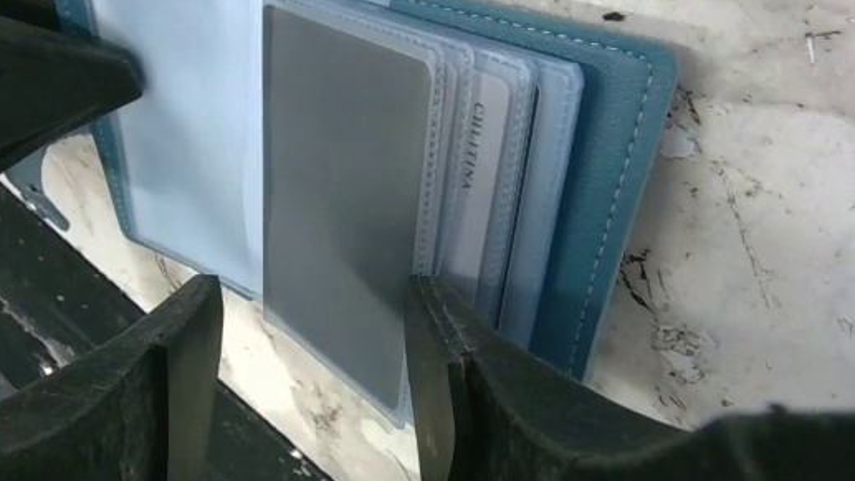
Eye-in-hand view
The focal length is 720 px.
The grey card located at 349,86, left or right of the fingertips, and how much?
right by 0.8 cm
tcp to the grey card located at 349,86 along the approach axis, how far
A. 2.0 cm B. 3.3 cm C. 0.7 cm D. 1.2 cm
B. 3.3 cm
